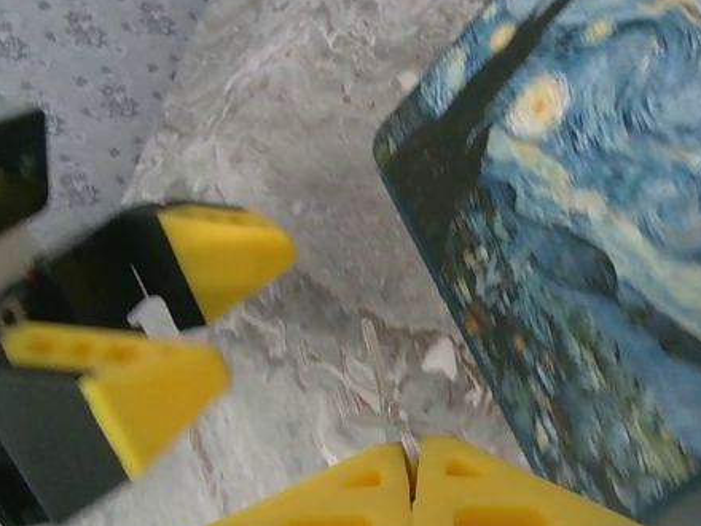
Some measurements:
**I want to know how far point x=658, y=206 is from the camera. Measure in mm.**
149 mm

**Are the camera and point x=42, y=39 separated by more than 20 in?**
yep

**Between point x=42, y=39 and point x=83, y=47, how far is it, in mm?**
43 mm

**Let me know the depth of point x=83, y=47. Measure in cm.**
73.4 cm

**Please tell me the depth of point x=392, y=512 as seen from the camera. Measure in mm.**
71 mm

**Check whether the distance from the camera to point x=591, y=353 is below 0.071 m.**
nope

